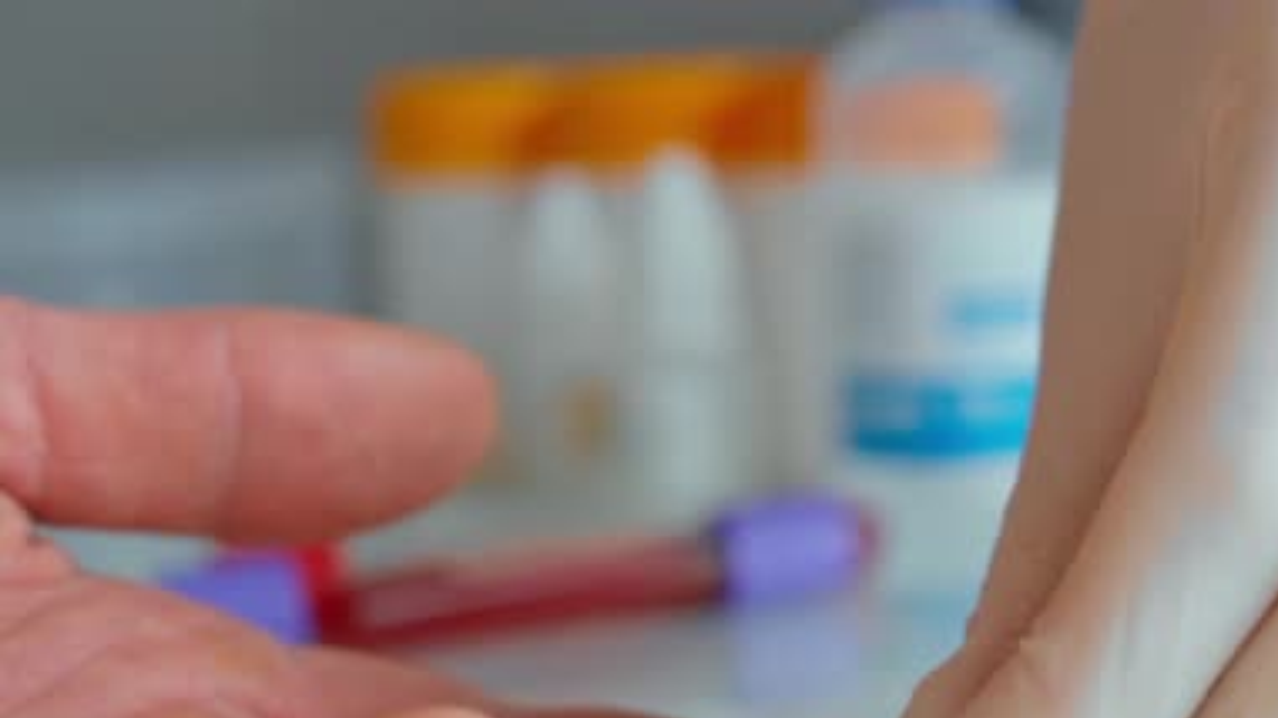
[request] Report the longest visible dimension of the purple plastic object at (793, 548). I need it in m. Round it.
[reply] around 0.02 meters
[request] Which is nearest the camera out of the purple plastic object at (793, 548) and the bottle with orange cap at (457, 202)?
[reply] the purple plastic object
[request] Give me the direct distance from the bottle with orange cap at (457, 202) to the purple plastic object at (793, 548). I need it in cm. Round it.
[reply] around 13 centimeters
